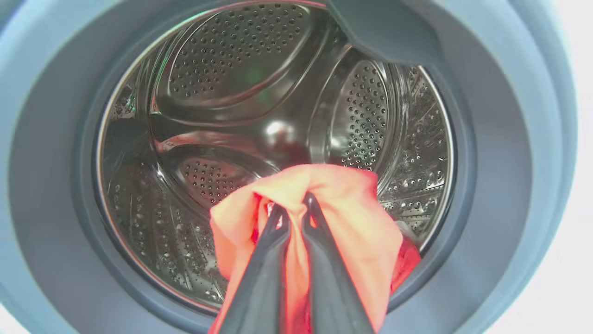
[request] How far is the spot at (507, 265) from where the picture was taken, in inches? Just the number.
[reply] 5.4
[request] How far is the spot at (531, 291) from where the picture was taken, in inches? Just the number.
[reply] 5.4
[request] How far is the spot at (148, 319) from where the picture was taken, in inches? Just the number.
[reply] 7.6
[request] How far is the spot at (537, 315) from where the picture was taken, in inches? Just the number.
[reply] 5.9
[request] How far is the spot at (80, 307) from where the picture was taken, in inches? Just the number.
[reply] 5.6
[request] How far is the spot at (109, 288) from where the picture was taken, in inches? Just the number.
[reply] 7.0
